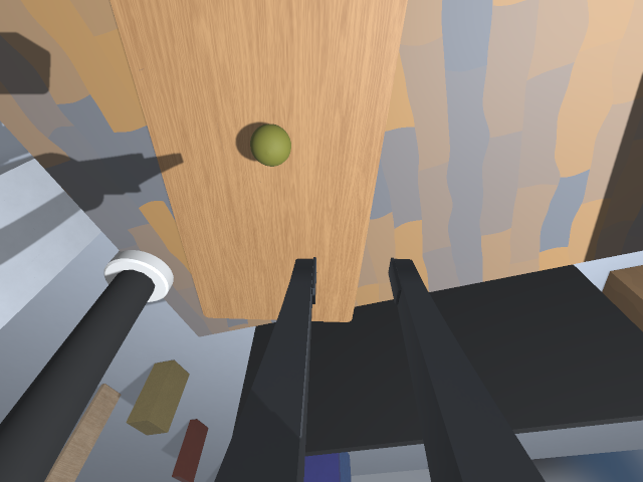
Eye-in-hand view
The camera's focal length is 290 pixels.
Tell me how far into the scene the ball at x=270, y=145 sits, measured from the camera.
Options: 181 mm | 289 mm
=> 289 mm
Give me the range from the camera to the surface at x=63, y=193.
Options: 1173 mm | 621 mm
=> 1173 mm
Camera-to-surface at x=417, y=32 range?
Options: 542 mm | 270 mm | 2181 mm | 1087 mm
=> 270 mm
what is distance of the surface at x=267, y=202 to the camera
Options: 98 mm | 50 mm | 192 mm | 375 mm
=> 375 mm
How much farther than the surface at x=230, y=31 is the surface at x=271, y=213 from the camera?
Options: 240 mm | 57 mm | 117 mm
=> 117 mm
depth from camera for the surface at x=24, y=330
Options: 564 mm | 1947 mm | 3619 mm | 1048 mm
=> 1947 mm
